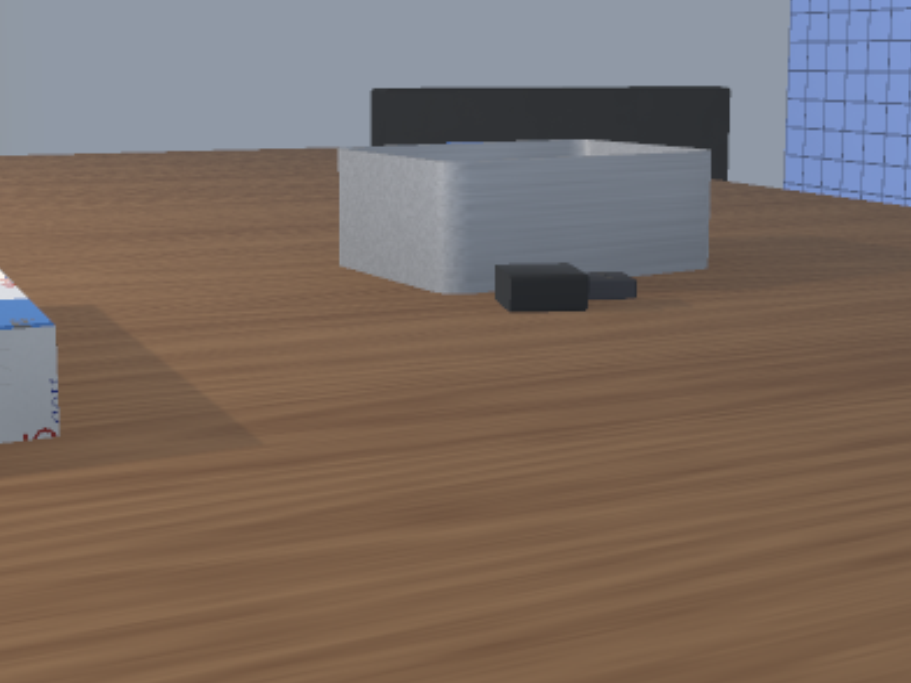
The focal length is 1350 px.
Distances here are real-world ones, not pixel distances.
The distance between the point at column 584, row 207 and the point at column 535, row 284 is 5 centimeters.
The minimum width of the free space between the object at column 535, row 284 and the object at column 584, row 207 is 1 centimeter.
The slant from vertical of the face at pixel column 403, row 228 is 0°.
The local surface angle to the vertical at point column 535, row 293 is 0°.
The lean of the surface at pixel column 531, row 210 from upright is 0°.
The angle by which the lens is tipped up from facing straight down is 78°.
